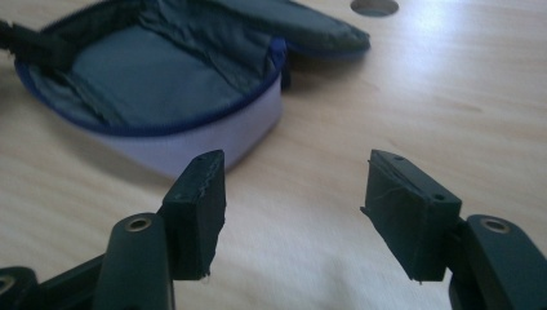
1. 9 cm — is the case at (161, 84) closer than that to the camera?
no
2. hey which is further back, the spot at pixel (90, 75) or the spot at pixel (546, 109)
the spot at pixel (90, 75)
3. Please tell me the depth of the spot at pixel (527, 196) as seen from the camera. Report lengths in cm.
approximately 16.0 cm
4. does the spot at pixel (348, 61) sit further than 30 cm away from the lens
no
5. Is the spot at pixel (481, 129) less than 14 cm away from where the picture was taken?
no
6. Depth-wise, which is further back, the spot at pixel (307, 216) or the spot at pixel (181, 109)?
the spot at pixel (181, 109)
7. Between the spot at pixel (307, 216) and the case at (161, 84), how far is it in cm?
approximately 15.6 cm
